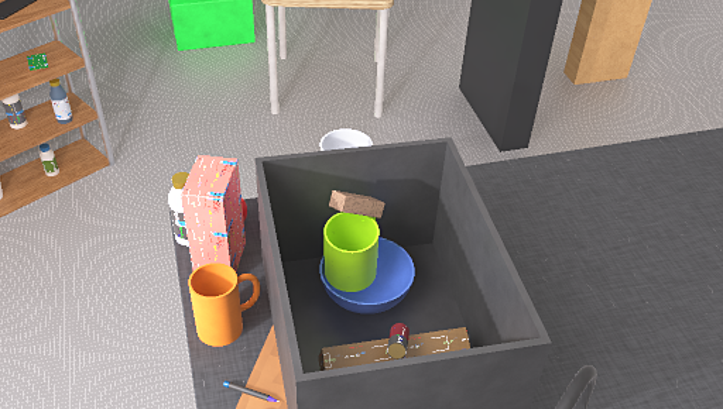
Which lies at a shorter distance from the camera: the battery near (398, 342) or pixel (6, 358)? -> The battery near (398, 342).
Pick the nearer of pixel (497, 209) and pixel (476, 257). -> Pixel (476, 257).
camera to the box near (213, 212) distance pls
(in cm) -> About 113.6 cm.
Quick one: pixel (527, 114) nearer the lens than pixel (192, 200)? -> No.
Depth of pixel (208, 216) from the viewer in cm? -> About 114.3 cm.
